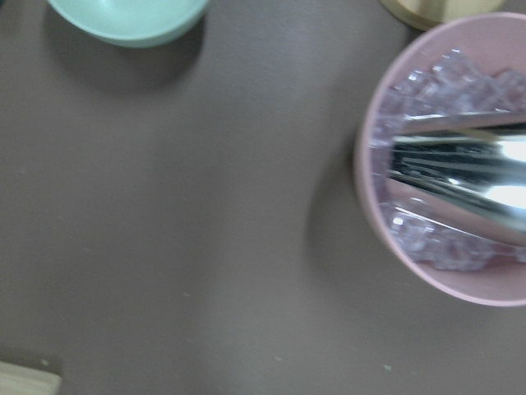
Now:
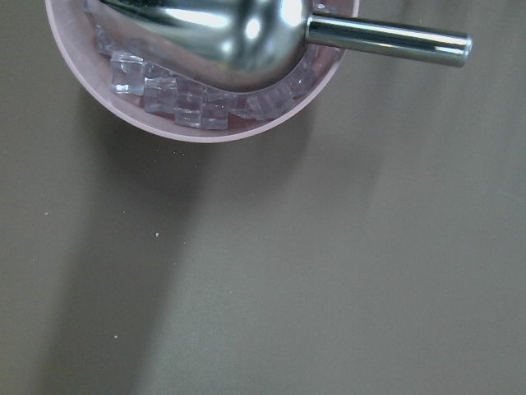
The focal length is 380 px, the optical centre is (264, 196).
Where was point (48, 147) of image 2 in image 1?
[281, 292]
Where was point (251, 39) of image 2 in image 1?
out of view
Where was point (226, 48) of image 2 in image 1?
out of view
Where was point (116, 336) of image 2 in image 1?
out of view
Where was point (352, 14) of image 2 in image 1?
out of view
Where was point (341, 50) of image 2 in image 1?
out of view
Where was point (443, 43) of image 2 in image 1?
out of view
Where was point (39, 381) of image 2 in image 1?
out of view
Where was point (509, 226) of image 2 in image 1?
out of view
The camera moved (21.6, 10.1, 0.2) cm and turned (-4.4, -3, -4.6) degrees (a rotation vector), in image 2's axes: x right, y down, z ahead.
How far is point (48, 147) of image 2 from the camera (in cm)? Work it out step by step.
Same point in image 1: (281, 292)
Lens distortion: small
With the camera's turn undone = (281, 292) rotated by (4.4, 3, 4.6) degrees = (294, 264)
Disparity in x = 294 - 48 = 246 px
Pixels from centre = 294 - 264 = 30 px
Depth = (focal length * move right - pixels from centre * move ahead) / disparity = (380 * 21.6 - 30 * 0.2) / 246 = (8208 - 6) / 246 = 8202 / 246 = 33.3 cm
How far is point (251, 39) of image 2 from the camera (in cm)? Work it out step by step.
Same point in image 1: out of view, so can't triangulate
Depth ~ 22.9 cm
